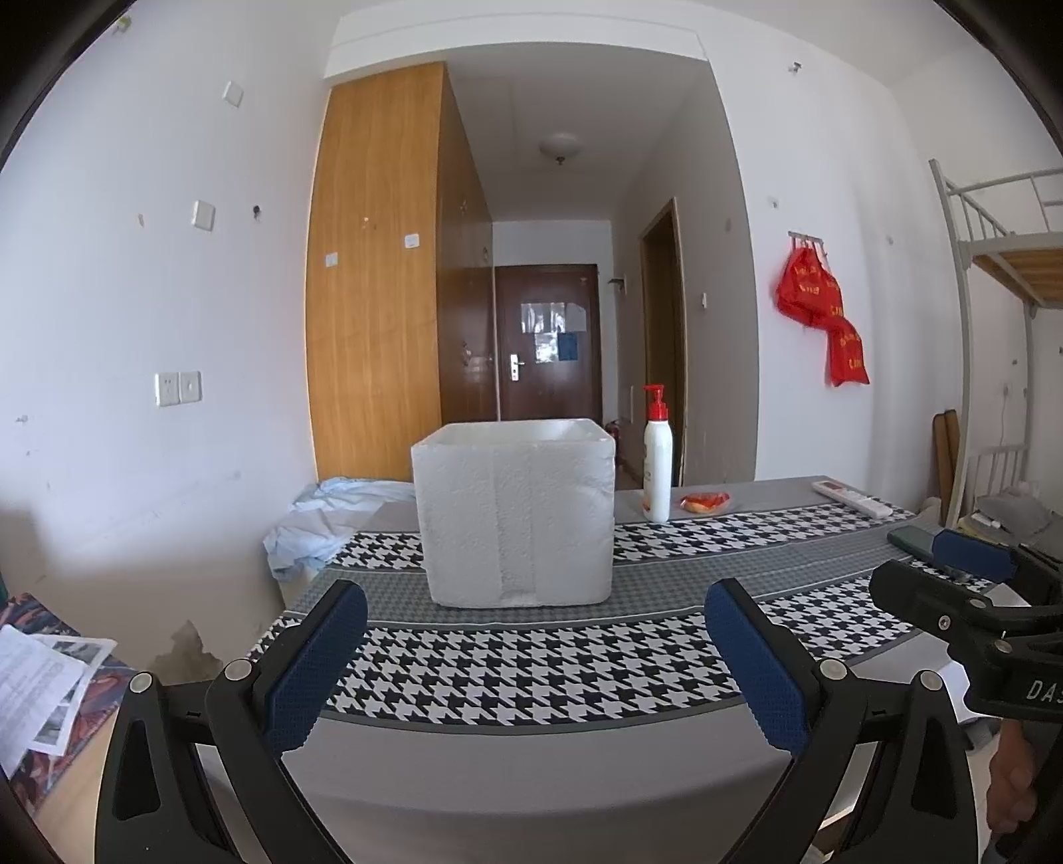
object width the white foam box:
17.6 cm
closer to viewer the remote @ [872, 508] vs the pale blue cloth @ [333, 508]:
the remote
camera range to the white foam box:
35.6 cm
